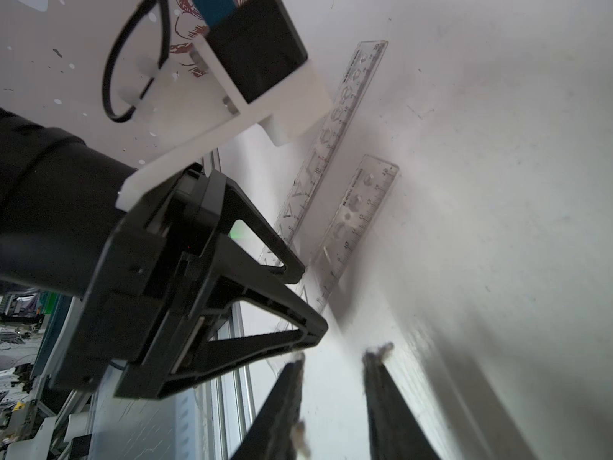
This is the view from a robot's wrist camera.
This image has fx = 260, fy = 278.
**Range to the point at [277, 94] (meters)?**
It's about 0.095 metres away.

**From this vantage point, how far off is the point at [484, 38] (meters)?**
0.130 metres, roughly.

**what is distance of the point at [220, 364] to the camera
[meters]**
Depth: 0.132 metres.

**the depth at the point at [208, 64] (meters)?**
It's roughly 0.093 metres from the lens.

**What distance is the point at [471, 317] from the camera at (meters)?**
Around 0.106 metres.

